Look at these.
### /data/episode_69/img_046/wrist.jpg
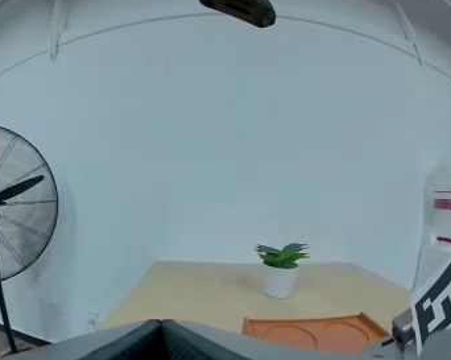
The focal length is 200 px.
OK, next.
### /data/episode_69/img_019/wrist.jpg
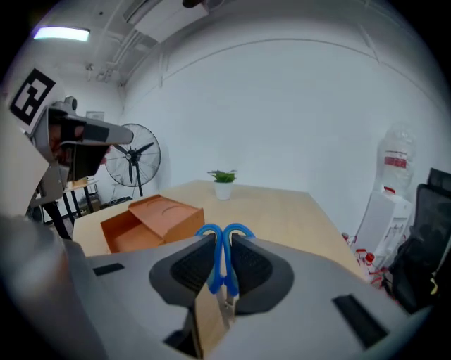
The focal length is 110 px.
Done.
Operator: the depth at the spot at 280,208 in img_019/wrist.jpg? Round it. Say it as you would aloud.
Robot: Eighteen inches.
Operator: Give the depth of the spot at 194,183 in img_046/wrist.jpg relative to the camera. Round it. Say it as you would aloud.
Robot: Thirty-six inches.
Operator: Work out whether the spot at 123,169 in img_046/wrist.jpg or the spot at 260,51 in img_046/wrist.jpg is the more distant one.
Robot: The spot at 260,51 in img_046/wrist.jpg.
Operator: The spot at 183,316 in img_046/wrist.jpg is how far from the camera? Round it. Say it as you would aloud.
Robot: Fifteen inches.
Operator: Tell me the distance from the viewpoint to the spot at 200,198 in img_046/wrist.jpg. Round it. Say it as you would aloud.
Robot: Thirty-five inches.
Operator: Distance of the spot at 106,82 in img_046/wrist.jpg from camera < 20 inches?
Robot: Nope.
